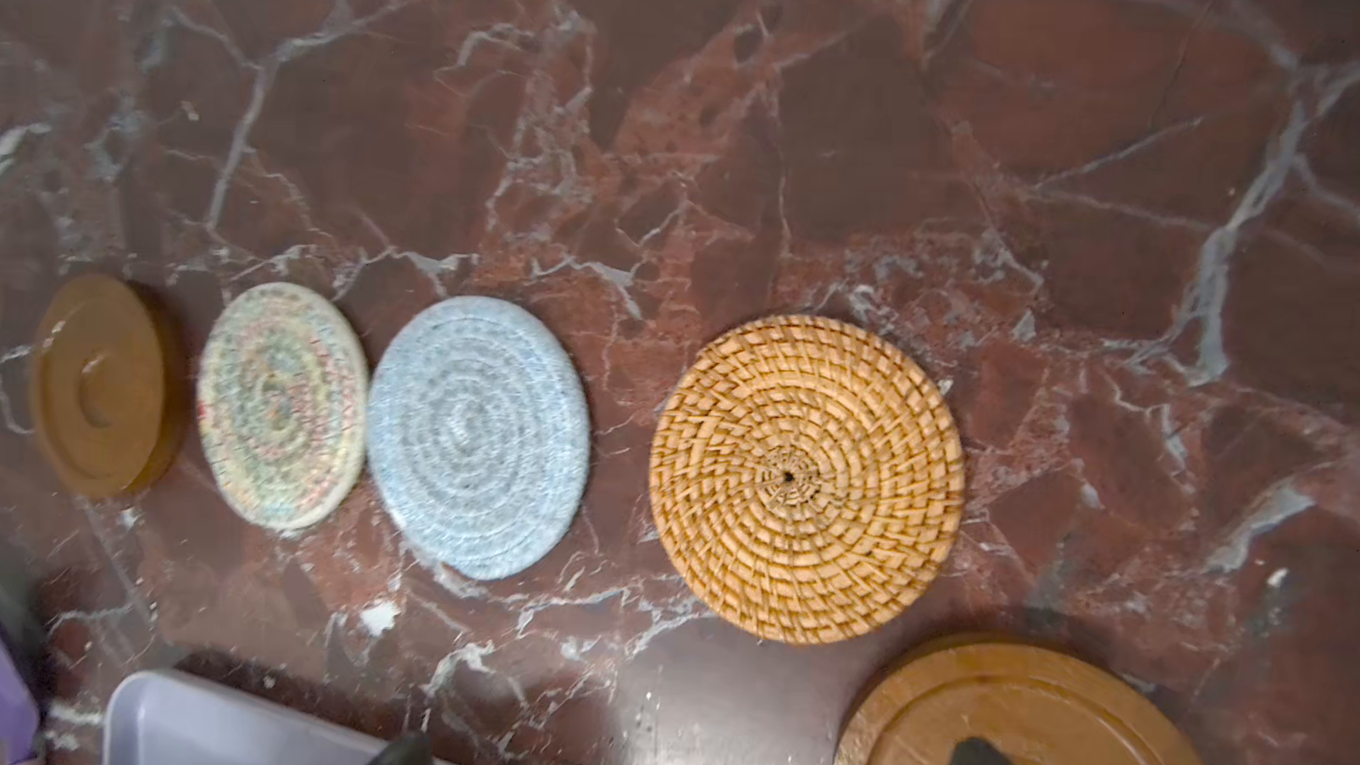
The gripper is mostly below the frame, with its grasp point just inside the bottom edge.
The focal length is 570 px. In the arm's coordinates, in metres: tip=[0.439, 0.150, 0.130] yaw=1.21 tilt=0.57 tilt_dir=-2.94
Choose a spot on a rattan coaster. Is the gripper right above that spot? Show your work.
Rattan coaster: at (807, 450)
Where the gripper would land: (777, 590)
Offset right in the image ~ 0.011 m
Offset up in the image ~ 0.046 m
Image right, in the arm's axes = (cos(yaw), sin(yaw)) = (cos(1.21), sin(1.21)) = (0.353, 0.936)
Image up, in the arm's axes = (-sin(yaw), cos(yaw)) = (-0.936, 0.353)
Move = offset right * image right + offset up * image up = 0.011 * (0.353, 0.936) + 0.046 * (-0.936, 0.353) = (-0.039, 0.027) m
New position = tip + move = (0.439, 0.150) + (-0.039, 0.027) = (0.400, 0.177) m
Length of the move = sqrt((-0.039)**2 + 0.027**2) = 0.047 m
Lined up (within 0.02 m)? 0.047 >= 0.02, so no
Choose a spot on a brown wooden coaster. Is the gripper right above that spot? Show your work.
Brown wooden coaster: at (106, 369)
Where the gripper would land: (777, 590)
Offset right in the image ~ -0.354 m
Offset up in the image ~ 0.086 m
Image right, in the arm's axes = (cos(yaw), sin(yaw)) = (cos(1.21), sin(1.21)) = (0.353, 0.936)
Image up, in the arm's axes = (-sin(yaw), cos(yaw)) = (-0.936, 0.353)
Move = offset right * image right + offset up * image up = -0.354 * (0.353, 0.936) + 0.086 * (-0.936, 0.353) = (-0.205, -0.301) m
New position = tip + move = (0.439, 0.150) + (-0.205, -0.301) = (0.234, -0.151) m
Length of the move = sqrt((-0.205)**2 + (-0.301)**2) = 0.364 m
Lined up (within 0.02 m)? 0.364 >= 0.02, so no
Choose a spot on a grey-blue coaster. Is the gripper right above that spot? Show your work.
Grey-blue coaster: at (479, 415)
Where the gripper would land: (777, 590)
Offset right in the image ~ -0.122 m
Offset up in the image ~ 0.059 m
Image right, in the arm's axes = (cos(yaw), sin(yaw)) = (cos(1.21), sin(1.21)) = (0.353, 0.936)
Image up, in the arm's axes = (-sin(yaw), cos(yaw)) = (-0.936, 0.353)
Move = offset right * image right + offset up * image up = -0.122 * (0.353, 0.936) + 0.059 * (-0.936, 0.353) = (-0.098, -0.093) m
New position = tip + move = (0.439, 0.150) + (-0.098, -0.093) = (0.341, 0.057) m
Length of the move = sqrt((-0.098)**2 + (-0.093)**2) = 0.135 m
Lined up (within 0.02 m)? 0.135 >= 0.02, so no
